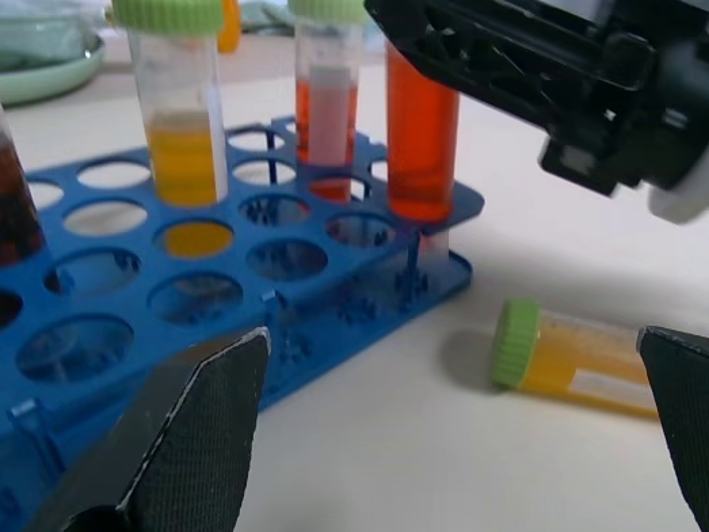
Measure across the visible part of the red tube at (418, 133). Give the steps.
Actual span ≈ 2.7 cm
Edge pixels: (387, 133), (456, 133)
Apparent span = 456 - 387 = 69 px
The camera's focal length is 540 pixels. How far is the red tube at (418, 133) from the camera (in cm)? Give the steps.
Depth = focal length * actual span / apparent span = 540 * 2.7 / 69 = 21.1 cm
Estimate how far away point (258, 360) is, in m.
0.096
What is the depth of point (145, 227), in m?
0.197
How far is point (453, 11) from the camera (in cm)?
15.9
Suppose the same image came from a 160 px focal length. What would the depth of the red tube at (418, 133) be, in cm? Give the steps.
Depth = focal length * actual span / apparent span = 160 * 2.7 / 69 = 6.3 cm
